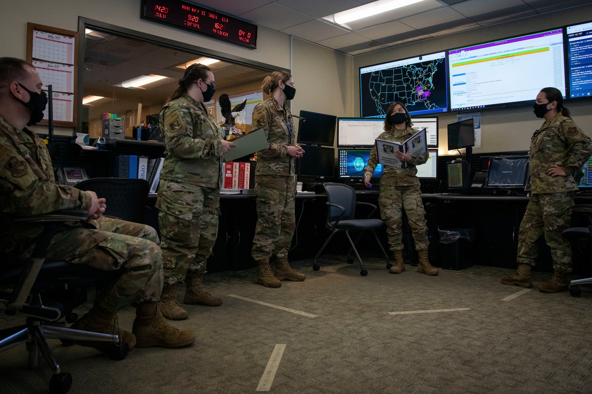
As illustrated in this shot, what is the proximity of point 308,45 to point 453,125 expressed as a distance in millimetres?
1996

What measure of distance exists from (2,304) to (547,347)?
9.33 ft

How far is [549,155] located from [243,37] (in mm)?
3074

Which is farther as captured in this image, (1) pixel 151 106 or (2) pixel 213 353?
(1) pixel 151 106

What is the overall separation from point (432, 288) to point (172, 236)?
6.45ft

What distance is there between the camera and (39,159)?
1524 millimetres

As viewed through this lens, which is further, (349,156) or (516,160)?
(349,156)

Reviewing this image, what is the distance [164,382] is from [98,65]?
375cm

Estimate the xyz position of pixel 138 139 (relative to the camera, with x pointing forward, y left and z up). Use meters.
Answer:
(3.46, 1.27, 0.47)

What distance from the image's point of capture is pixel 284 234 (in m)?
3.43

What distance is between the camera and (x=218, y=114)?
18.0 feet

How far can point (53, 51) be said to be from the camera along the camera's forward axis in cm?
325

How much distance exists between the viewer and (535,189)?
10.5 feet

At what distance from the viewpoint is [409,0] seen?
417cm

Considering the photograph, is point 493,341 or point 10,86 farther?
point 493,341

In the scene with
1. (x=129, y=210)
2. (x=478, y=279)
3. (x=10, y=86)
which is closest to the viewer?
(x=10, y=86)

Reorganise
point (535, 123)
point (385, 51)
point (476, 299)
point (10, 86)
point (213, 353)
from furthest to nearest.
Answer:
point (385, 51), point (535, 123), point (476, 299), point (213, 353), point (10, 86)

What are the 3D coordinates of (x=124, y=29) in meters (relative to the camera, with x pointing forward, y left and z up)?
(3.64, 1.46, 1.43)

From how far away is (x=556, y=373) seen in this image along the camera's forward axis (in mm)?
1619

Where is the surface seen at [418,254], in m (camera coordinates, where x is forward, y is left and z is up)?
(4.19, -1.19, -0.56)

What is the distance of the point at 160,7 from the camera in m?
3.82

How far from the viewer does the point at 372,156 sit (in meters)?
4.17

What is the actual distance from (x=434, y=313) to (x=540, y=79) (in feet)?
10.0
